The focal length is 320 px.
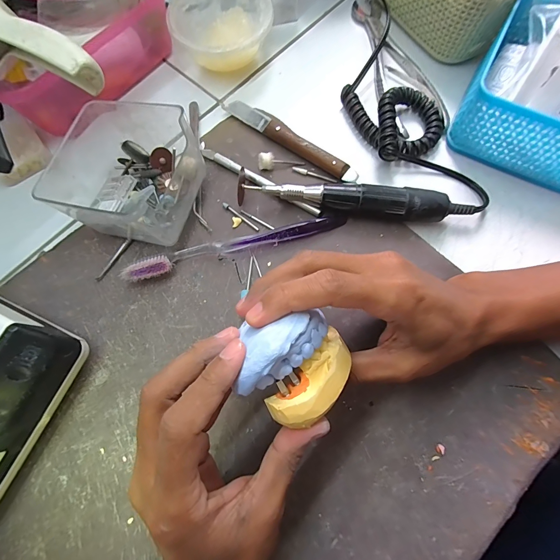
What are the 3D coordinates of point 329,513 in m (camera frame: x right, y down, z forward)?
(0.034, 0.161, 0.218)

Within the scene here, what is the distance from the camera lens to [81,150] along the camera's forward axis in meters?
0.265

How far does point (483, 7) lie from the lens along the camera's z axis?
273 millimetres

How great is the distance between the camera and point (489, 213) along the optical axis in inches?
11.20

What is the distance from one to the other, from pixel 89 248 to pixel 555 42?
16.32 inches

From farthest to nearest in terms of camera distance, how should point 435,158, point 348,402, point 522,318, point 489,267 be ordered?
point 435,158
point 489,267
point 348,402
point 522,318

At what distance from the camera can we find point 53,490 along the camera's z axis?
226mm

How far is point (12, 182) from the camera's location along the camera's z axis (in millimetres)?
299

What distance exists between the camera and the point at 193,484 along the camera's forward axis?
14.0 cm

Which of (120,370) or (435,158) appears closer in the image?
(120,370)

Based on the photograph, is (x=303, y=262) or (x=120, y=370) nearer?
(x=303, y=262)

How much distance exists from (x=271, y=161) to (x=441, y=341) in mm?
207

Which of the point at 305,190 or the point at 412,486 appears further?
the point at 305,190

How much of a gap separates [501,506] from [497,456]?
3.0 centimetres

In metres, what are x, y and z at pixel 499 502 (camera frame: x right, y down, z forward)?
(0.151, 0.154, 0.217)

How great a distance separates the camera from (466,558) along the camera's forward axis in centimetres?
20.8

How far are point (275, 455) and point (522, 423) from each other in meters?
0.194

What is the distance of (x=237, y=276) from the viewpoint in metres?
0.270

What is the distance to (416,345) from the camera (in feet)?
0.598

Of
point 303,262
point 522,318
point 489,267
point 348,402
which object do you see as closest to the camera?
point 303,262

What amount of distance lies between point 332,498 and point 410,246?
0.669ft

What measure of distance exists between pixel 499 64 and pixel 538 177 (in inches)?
4.50

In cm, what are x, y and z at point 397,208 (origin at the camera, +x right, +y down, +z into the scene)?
(9.9, -6.0, 26.4)
